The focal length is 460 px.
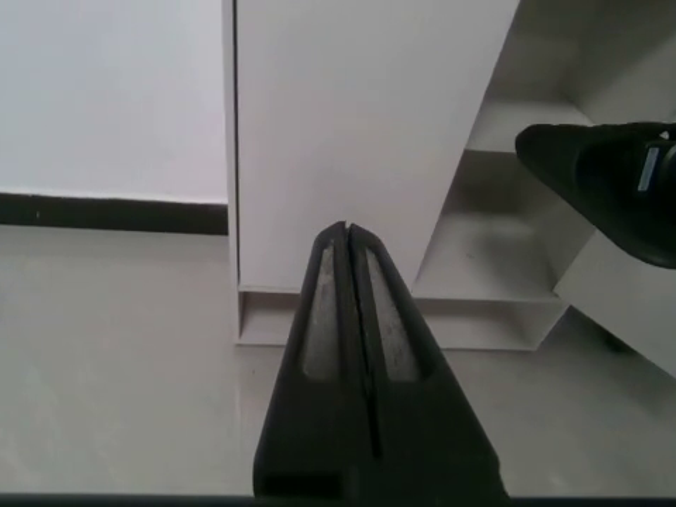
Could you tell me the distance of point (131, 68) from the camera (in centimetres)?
70.9

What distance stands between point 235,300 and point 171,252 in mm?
263

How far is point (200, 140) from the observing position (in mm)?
805

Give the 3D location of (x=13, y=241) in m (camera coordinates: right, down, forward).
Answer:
(-0.630, -0.024, 0.828)

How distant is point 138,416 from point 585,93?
854mm

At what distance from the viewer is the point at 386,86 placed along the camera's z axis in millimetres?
481

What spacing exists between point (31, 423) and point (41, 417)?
1.4cm

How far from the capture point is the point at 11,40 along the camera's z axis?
2.170 ft

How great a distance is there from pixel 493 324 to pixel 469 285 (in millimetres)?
168

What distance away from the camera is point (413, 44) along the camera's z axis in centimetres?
45.5

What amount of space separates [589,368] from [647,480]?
198 millimetres

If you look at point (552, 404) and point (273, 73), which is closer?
point (273, 73)

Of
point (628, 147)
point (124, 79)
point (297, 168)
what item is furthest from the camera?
point (124, 79)

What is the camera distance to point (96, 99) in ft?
2.41

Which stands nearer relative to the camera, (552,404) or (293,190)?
(293,190)

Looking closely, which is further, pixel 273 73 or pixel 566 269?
pixel 566 269

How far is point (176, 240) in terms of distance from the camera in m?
0.89

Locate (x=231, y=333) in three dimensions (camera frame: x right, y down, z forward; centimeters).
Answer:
(-18.9, 13.9, 78.2)

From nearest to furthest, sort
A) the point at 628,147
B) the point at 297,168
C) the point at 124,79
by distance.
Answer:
the point at 628,147 → the point at 297,168 → the point at 124,79

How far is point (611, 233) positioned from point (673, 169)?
69mm

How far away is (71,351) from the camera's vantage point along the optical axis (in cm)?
71.1

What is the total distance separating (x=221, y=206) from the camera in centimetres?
88.8

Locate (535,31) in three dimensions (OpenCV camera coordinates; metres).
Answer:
(0.312, -0.353, 0.739)
